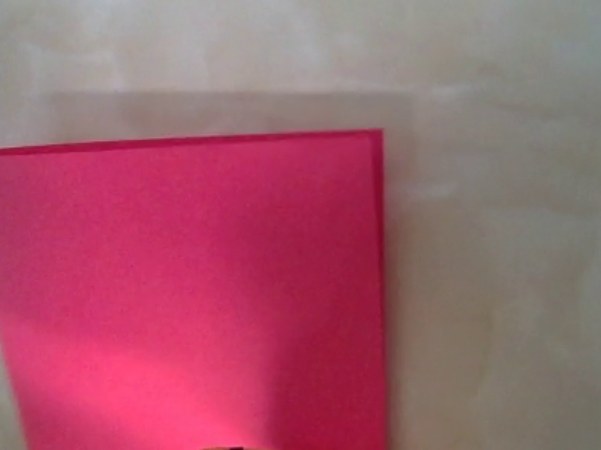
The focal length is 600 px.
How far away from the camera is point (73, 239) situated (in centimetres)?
10.6

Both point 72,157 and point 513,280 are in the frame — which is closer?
point 513,280

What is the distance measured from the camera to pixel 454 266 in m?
0.080

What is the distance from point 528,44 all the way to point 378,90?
0.061 ft

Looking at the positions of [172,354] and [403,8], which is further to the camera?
[172,354]

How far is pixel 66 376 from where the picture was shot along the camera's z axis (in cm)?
11.9

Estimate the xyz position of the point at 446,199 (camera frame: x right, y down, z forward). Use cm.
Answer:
(1.8, -0.3, 7.9)

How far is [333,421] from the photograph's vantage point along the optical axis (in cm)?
9.1

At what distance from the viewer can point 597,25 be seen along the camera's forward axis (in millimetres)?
68

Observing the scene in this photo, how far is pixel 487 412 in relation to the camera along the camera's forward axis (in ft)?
0.267

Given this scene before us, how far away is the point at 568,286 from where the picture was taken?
0.241 ft

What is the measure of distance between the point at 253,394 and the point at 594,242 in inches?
2.14

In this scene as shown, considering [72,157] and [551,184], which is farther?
[72,157]

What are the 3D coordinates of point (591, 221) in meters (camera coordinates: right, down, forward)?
(0.033, 0.000, 0.071)

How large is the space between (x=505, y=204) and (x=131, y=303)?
0.209 feet

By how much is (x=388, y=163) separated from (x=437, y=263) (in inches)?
0.58

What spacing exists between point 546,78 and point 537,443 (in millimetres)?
45

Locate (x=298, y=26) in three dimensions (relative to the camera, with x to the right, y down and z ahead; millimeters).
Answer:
(0, -28, 86)

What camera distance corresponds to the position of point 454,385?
0.083 meters

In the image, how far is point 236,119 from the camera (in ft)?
0.308
